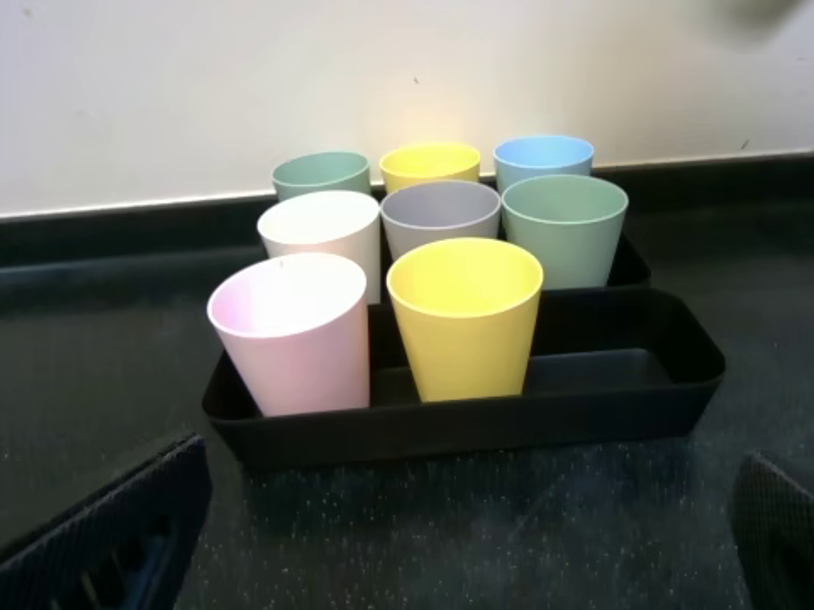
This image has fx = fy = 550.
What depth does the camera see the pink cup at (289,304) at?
30.0 centimeters
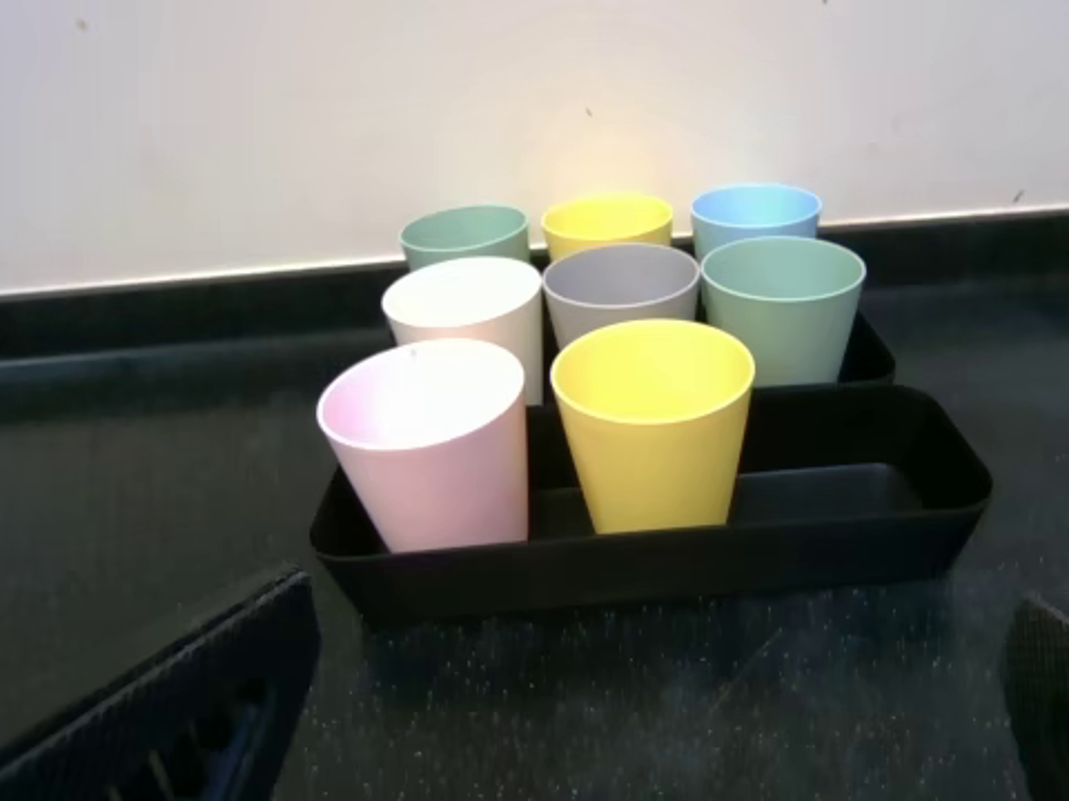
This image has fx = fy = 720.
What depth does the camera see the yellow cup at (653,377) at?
31.4 centimeters
